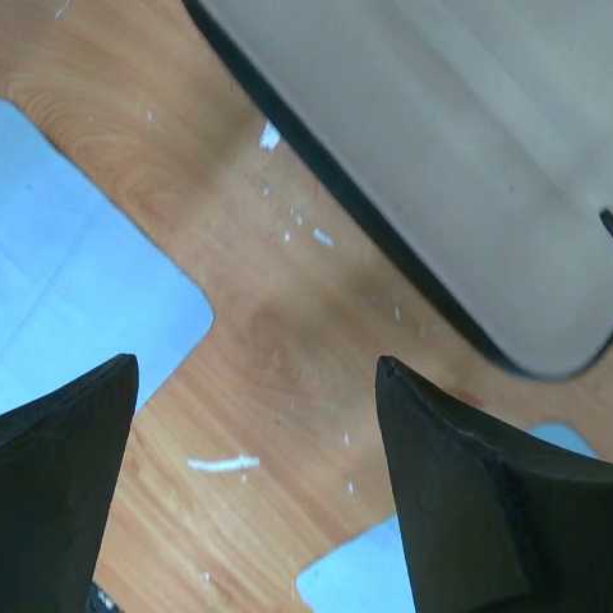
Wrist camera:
Figure out the distance from the fingertips to the light blue cloth near [28, 281]. A rough figure will do.
=> roughly 13 centimetres
